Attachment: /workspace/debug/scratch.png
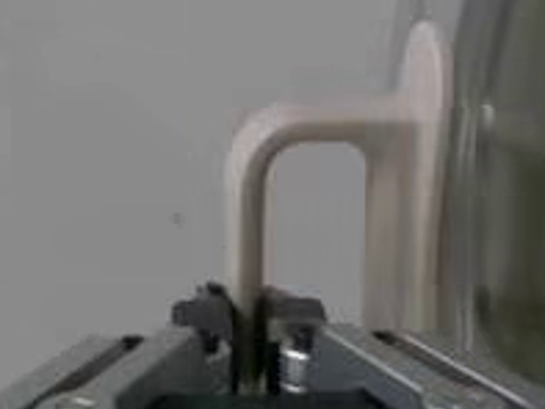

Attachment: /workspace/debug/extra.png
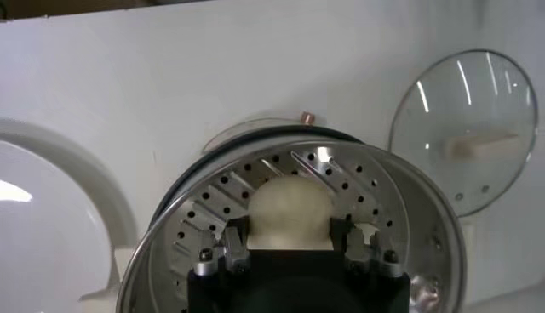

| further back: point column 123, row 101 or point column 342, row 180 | Point column 123, row 101. |
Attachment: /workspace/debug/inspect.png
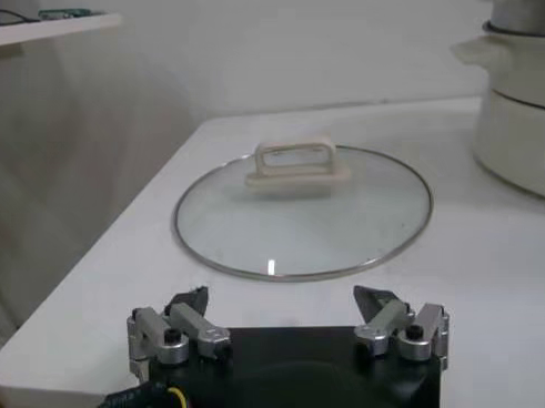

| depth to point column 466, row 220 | 13.8 inches. |
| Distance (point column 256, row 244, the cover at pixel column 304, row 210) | 2.9 inches. |
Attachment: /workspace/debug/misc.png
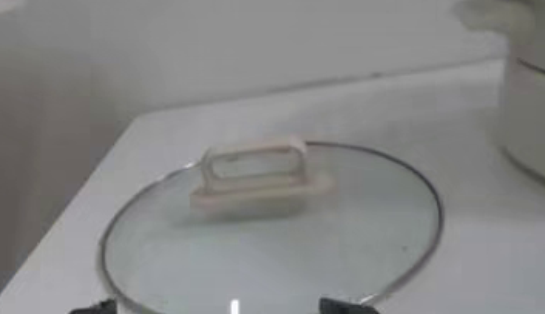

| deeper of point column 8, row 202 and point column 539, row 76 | Point column 8, row 202. |
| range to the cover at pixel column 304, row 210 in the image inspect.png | 15.5 inches. |
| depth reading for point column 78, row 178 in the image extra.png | 14.7 inches. |
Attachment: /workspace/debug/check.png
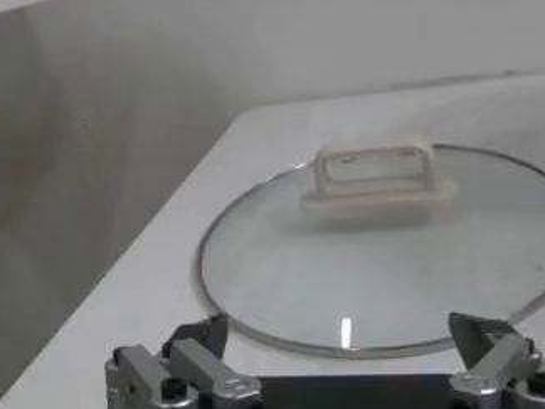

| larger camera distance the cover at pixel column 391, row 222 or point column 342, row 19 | Point column 342, row 19. |
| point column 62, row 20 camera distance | 30.9 inches. |
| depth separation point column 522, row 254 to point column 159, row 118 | 18.7 inches. |
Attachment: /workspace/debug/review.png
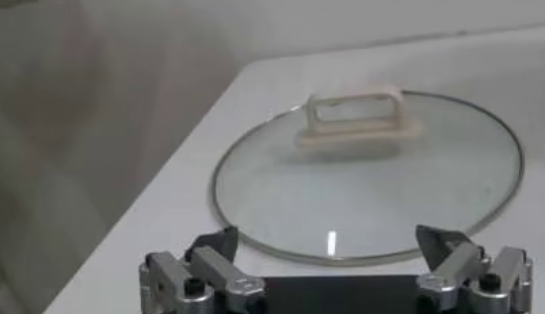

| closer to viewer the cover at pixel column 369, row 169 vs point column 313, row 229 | Point column 313, row 229. |
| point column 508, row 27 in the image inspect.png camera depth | 13.9 inches. |
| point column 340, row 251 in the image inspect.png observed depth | 12.8 inches. |
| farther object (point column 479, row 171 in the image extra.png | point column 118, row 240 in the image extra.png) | Point column 479, row 171 in the image extra.png. |
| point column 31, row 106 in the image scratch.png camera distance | 19.6 inches. |
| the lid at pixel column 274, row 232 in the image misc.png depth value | 16.2 inches. |
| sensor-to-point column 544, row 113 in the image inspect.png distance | 13.1 inches. |
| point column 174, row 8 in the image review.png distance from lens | 29.9 inches. |
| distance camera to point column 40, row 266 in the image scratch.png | 20.6 inches. |
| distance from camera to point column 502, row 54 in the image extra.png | 17.4 inches. |
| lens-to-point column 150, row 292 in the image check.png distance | 16.0 inches. |
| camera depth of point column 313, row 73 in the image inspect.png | 27.2 inches. |
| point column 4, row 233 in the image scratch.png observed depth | 20.3 inches. |
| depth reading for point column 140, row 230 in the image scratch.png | 20.6 inches. |
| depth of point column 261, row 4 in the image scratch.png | 19.6 inches. |
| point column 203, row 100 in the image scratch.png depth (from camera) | 20.0 inches. |
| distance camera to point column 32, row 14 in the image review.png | 32.4 inches. |
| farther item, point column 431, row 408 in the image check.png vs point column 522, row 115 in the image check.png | Point column 522, row 115 in the image check.png. |
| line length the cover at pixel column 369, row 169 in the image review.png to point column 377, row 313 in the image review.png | 9.9 inches. |
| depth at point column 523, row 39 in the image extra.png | 17.5 inches. |
